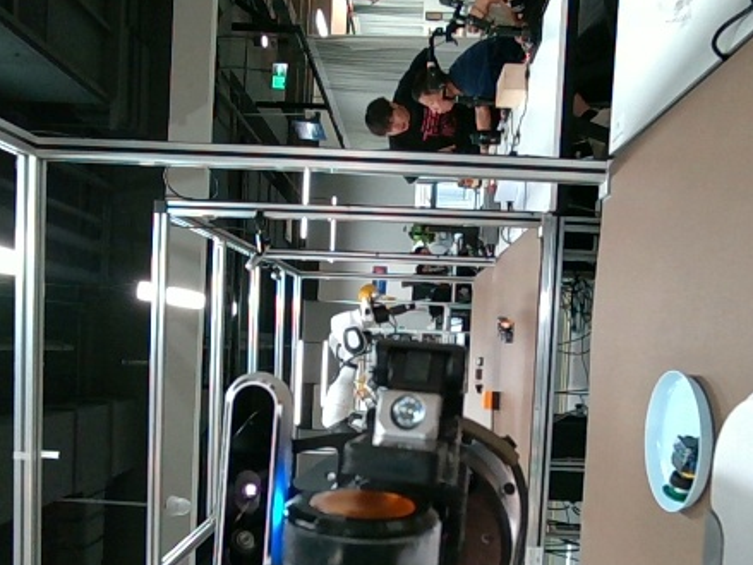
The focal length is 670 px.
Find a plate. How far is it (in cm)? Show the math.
Pixel: (678, 416)
Opposite edges: (679, 373), (679, 510)
Size in pixels = 510 - 373 = 137 px
Actual size: about 17.6 cm
Distance = focal length * actual size / size in pixels = 670 * 17.6 / 137 = 86.1 cm
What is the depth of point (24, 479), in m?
1.37
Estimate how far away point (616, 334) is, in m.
1.19
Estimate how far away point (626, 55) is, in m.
1.19
